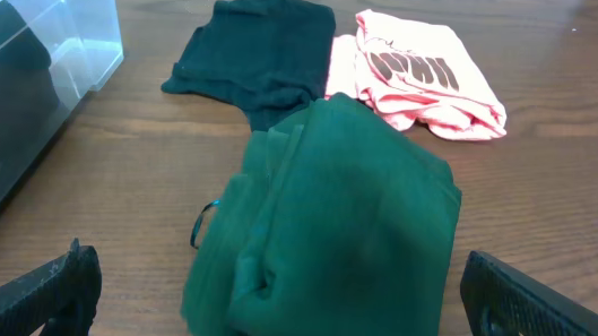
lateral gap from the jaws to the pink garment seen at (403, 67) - 4.2in to the right
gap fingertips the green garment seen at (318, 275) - 3.2in
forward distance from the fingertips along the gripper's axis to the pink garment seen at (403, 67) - 9.9in
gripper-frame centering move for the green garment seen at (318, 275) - 0.7in to the right and 2.1in down
